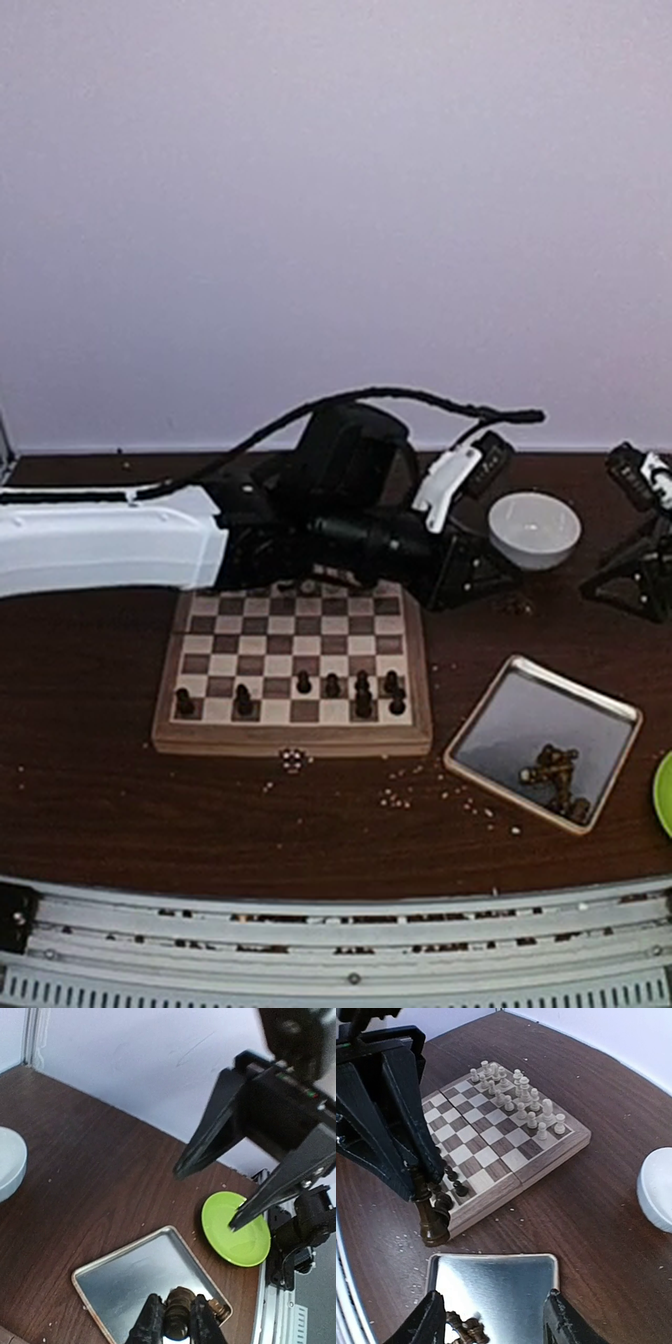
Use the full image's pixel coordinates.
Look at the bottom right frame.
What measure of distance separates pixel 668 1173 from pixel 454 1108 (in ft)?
1.245

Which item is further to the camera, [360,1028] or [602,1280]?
[602,1280]

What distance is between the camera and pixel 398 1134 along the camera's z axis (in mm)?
117

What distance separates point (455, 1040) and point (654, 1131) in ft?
1.982

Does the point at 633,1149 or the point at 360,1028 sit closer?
the point at 360,1028

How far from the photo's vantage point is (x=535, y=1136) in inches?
14.44

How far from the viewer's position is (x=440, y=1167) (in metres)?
0.121

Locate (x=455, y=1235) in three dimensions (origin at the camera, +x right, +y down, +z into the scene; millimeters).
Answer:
(-67, 84, 320)

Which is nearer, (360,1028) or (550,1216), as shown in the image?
(360,1028)

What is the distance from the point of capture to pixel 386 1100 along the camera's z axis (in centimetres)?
11.8

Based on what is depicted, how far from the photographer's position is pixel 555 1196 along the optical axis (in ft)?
1.107

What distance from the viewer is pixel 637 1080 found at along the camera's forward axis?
0.448m

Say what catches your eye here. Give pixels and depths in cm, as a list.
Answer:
- board (531, 1151): 35.3 cm

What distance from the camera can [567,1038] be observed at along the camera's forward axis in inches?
22.48

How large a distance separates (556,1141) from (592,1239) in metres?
0.154

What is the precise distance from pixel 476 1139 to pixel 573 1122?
16.2 cm

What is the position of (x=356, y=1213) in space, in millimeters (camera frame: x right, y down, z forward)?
(-265, 68, 367)

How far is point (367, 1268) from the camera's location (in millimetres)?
311
